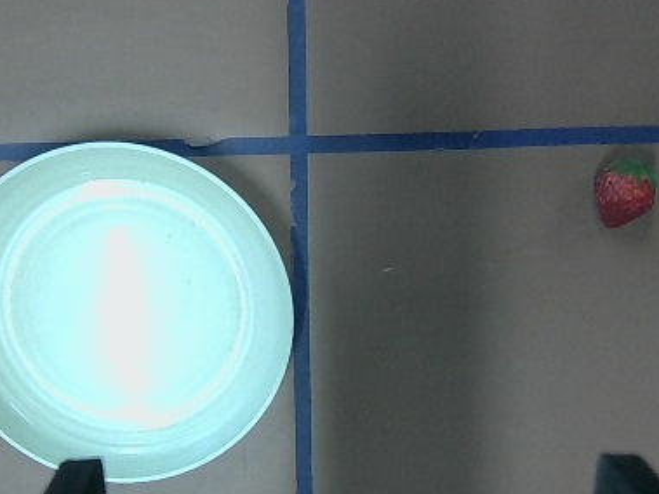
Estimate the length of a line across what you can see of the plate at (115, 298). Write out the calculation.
True span ≈ 19.7 cm
Opposite edges: (115, 143), (115, 480)
Span in pixels = 480 - 143 = 337 px
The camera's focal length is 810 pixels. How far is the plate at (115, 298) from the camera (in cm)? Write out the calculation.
Distance from the camera = focal length · true span / span in pixels = 810 · 19.7 / 337 = 47.4 cm
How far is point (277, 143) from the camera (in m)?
0.455
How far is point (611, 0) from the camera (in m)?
0.438
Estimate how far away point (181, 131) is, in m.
0.453
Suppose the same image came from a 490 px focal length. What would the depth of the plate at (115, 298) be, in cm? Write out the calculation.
Distance from the camera = focal length · true span / span in pixels = 490 · 19.7 / 337 = 28.6 cm
